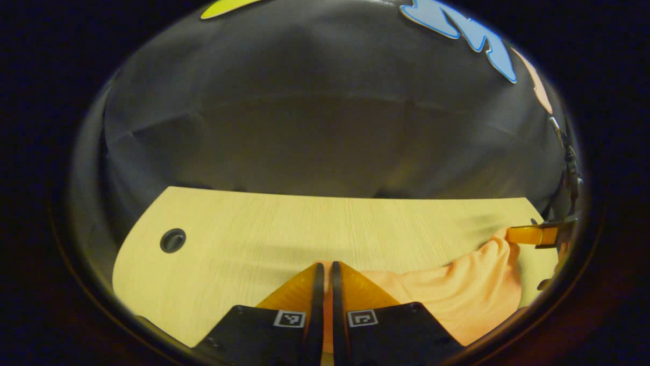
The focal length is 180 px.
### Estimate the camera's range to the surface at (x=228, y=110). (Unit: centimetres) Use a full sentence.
The distance between the camera and the surface at (x=228, y=110) comes out to 21 cm.

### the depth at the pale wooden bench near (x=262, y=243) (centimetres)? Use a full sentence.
In this image, the depth of the pale wooden bench near (x=262, y=243) is roughly 23 cm.

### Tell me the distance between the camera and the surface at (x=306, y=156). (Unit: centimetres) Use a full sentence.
The distance between the camera and the surface at (x=306, y=156) comes out to 27 cm.

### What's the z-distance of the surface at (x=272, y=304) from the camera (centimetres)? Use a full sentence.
The depth of the surface at (x=272, y=304) is 7 cm.

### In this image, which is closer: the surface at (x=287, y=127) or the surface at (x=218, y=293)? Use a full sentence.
In the depth comparison of the surface at (x=287, y=127) and the surface at (x=218, y=293), the closer one is the surface at (x=218, y=293).

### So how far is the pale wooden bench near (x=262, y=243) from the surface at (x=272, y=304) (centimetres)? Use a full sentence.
The 3D distance between the pale wooden bench near (x=262, y=243) and the surface at (x=272, y=304) comes to 17 cm.

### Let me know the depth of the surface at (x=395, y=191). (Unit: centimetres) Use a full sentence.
From where the picture was taken, the surface at (x=395, y=191) is about 31 cm away.

